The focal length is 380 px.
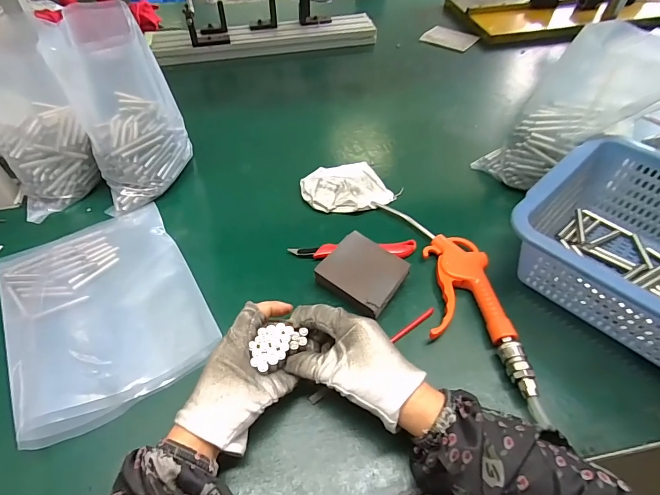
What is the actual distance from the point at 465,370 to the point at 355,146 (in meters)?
0.390

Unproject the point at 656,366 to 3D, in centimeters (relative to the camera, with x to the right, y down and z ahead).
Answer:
(30.5, 11.1, 37.1)

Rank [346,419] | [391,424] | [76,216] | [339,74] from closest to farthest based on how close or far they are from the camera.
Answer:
[391,424] → [346,419] → [76,216] → [339,74]

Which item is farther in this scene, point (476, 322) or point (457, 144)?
point (457, 144)

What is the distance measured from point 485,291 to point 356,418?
0.190m

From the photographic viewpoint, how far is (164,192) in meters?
0.532

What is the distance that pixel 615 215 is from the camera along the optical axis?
19.43 inches

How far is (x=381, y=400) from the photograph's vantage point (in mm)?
292

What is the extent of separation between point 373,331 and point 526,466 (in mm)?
137

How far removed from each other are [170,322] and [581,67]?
1.834 ft

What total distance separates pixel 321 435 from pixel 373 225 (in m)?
0.264

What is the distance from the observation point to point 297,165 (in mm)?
576

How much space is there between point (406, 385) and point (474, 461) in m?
0.064

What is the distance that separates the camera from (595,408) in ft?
1.166

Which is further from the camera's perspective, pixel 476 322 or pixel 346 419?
pixel 476 322

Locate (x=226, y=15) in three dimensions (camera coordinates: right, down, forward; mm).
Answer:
(-240, -533, 871)

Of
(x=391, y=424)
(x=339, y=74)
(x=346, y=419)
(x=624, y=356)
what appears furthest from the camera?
(x=339, y=74)

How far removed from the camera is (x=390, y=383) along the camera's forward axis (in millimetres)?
294

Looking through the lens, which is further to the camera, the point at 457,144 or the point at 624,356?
the point at 457,144

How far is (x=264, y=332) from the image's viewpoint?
33.5cm

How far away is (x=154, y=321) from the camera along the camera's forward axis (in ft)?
1.288

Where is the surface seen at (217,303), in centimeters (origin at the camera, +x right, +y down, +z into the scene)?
(-12.3, 6.0, 40.8)

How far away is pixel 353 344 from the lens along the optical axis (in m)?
0.308
